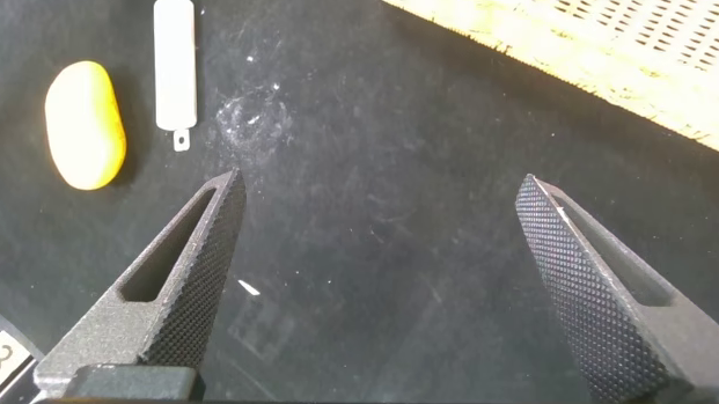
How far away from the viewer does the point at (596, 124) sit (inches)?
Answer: 10.6in.
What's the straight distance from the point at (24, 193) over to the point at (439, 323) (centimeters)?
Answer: 45.4cm.
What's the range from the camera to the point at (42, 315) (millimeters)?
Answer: 386mm.
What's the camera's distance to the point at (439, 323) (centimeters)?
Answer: 28.7cm.
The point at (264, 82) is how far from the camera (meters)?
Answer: 0.337m.
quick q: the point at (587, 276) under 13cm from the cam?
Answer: Yes.
